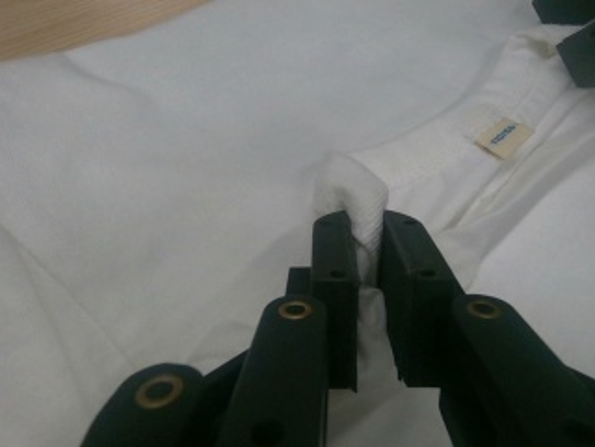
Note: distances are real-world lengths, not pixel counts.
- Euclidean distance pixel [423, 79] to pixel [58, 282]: 14.4 cm
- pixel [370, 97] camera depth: 15.2 cm
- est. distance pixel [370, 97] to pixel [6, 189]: 11.9 cm
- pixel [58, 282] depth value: 9.8 cm
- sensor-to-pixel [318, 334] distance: 6.3 cm
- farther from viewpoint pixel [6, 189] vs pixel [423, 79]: pixel [423, 79]
